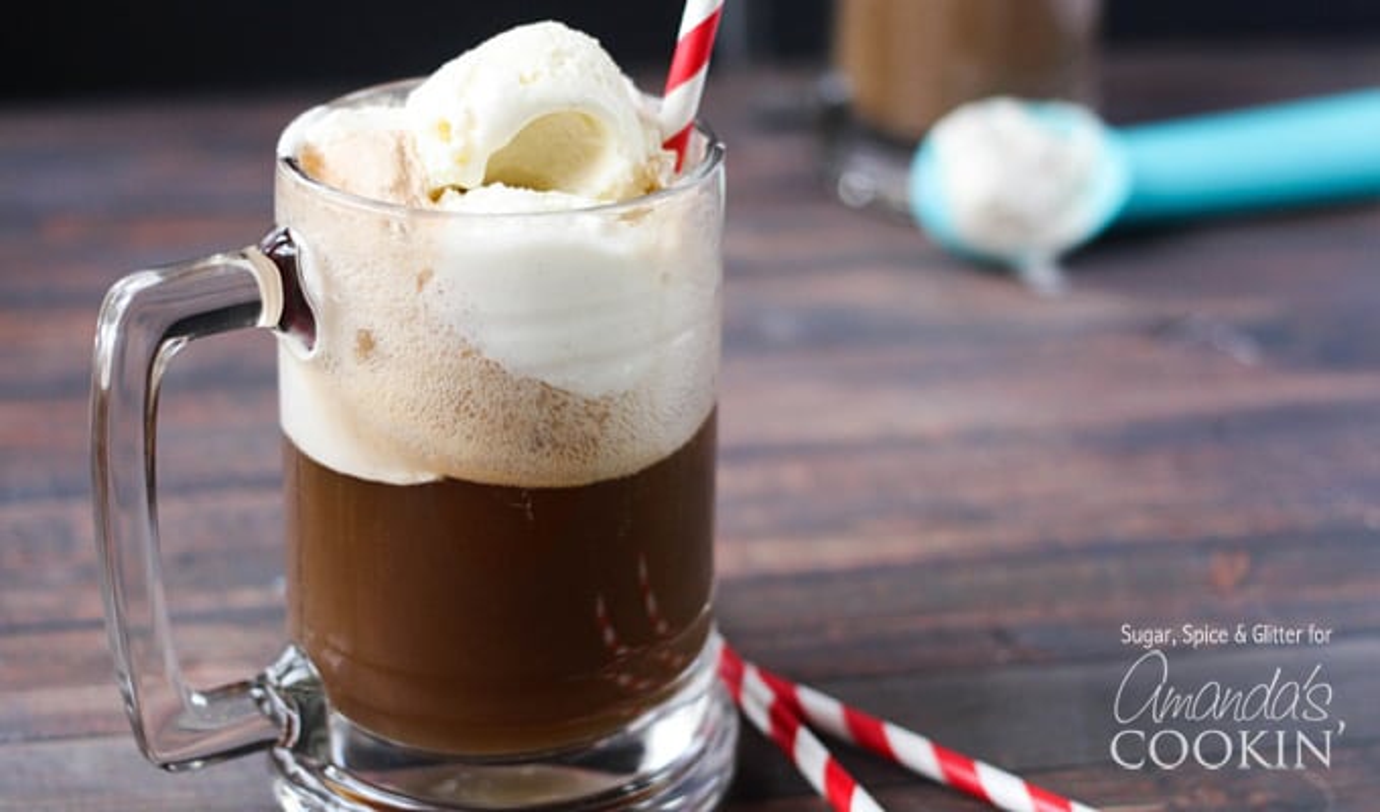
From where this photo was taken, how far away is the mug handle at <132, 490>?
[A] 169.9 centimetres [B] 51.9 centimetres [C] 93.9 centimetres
[B]

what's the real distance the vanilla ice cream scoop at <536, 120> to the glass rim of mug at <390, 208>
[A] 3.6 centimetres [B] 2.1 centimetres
[A]

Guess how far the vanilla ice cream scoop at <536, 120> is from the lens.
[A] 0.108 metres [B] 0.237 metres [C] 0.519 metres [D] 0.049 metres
[C]

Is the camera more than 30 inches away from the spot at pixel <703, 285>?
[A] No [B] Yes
[A]

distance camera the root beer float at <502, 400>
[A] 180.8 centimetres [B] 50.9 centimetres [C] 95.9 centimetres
[B]

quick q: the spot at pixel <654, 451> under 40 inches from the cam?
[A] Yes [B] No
[A]

